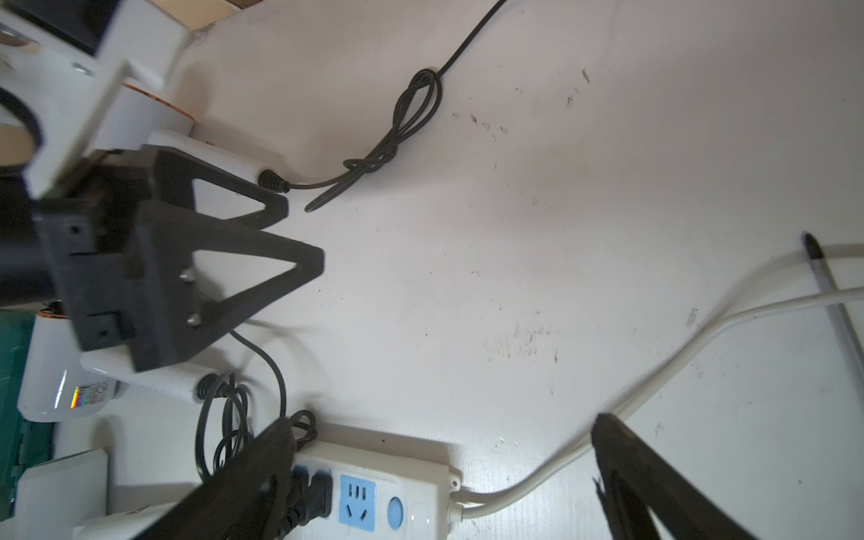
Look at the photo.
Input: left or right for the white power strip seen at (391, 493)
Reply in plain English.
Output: To bring the tool in line with the white power strip seen at (391, 493), nudge it left.
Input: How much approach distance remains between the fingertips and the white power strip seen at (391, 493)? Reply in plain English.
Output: Only counting the approach direction, the white power strip seen at (391, 493) is forward of the fingertip plane by 2.8 inches.
